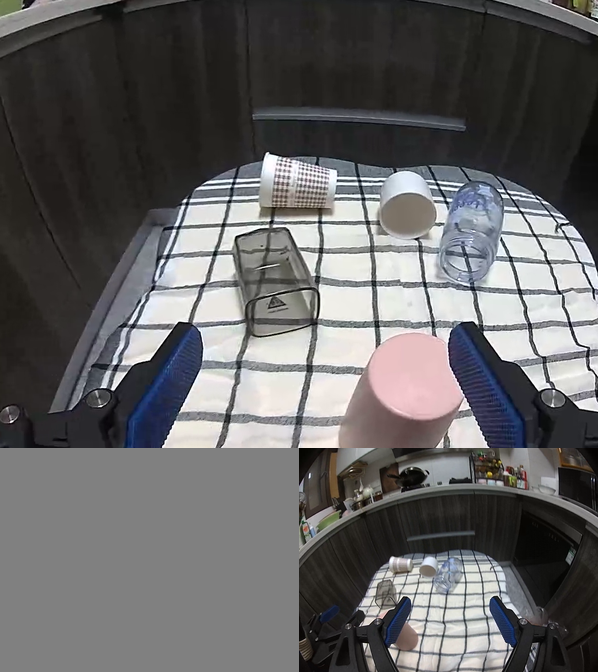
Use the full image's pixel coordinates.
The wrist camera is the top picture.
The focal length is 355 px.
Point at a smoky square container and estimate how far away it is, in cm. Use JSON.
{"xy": [275, 281], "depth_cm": 29.9}
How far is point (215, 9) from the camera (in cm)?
72.1
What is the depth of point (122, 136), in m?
0.887
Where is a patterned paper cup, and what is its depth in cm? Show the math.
Location: (298, 180)
Opposite edges: (259, 180), (335, 189)
Span in pixels = sqrt((335 - 259)^2 + (189 - 180)^2) = 77 px
Real span: about 9.5 cm
Distance = focal length * real span / span in pixels = 355 * 9.5 / 77 = 43.8 cm
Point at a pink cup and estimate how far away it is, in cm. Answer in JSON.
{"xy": [400, 404], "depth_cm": 16.2}
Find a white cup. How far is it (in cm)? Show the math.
Location: (408, 204)
Opposite edges: (407, 170), (407, 238)
Span in pixels = 238 - 170 = 68 px
Real span: about 8.4 cm
Distance = focal length * real span / span in pixels = 355 * 8.4 / 68 = 43.9 cm
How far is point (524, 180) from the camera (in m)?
1.007
